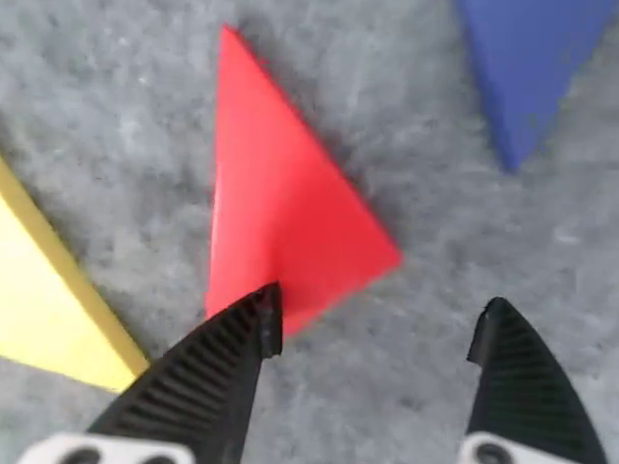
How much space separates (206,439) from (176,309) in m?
0.062

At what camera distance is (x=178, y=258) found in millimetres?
130

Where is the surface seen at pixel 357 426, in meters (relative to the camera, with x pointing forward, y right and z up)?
(0.154, 0.016, -0.065)

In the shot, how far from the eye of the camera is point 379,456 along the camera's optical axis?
0.159 meters

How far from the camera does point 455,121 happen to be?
4.47 inches

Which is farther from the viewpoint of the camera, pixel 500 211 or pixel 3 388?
pixel 3 388

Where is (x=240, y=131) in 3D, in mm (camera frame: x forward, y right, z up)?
(114, -17, 25)

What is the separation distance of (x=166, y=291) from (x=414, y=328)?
0.243 ft

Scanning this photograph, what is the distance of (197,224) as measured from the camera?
125 mm

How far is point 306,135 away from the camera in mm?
113

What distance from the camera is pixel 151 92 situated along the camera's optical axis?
112 millimetres

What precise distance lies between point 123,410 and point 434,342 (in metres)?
0.092

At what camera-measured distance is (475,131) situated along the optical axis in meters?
0.114

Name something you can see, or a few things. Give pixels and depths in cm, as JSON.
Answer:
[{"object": "dark blue triangle", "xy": [528, 44], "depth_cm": 9.9}, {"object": "red triangle", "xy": [280, 228], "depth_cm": 12.3}]

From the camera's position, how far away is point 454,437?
0.509 feet

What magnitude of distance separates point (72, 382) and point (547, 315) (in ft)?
0.484

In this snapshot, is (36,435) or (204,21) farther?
(36,435)
